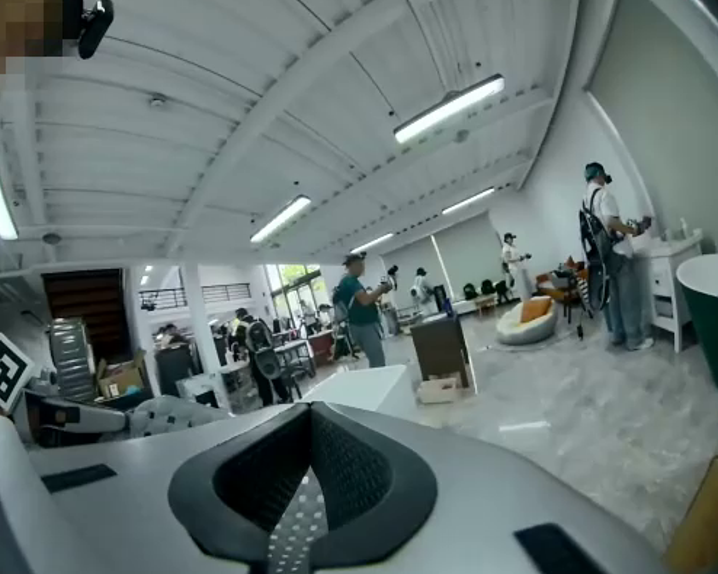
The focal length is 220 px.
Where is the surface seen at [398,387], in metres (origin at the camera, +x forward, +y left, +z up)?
(1.565, -0.315, -0.739)

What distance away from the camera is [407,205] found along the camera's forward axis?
495.1 centimetres

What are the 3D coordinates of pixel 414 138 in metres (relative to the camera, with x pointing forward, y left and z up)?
(2.656, -0.815, 1.966)

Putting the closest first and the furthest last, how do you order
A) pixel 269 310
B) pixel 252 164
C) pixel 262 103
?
pixel 262 103 → pixel 252 164 → pixel 269 310

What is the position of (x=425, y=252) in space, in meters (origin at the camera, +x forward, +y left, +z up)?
(5.645, -1.711, 0.889)

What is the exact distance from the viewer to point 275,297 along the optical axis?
4.683 m

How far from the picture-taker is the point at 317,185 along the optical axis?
3001mm

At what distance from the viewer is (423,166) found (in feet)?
11.398

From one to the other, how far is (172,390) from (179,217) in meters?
2.652

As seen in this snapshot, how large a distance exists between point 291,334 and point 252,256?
1949 millimetres

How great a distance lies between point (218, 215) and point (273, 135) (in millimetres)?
1550

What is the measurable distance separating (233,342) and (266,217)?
226.0 centimetres

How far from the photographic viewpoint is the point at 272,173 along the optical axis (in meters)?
2.375

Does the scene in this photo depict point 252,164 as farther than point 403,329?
No

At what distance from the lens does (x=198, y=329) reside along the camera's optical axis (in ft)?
9.427

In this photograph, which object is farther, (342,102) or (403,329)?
(403,329)

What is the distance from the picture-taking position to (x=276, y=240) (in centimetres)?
395.4

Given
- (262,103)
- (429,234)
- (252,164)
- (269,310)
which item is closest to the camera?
(262,103)

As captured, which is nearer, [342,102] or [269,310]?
[342,102]

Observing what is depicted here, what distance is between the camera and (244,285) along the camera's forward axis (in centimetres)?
445.8

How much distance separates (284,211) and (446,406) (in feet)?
9.820

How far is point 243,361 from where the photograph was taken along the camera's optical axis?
10.639ft

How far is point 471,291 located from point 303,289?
4104 mm
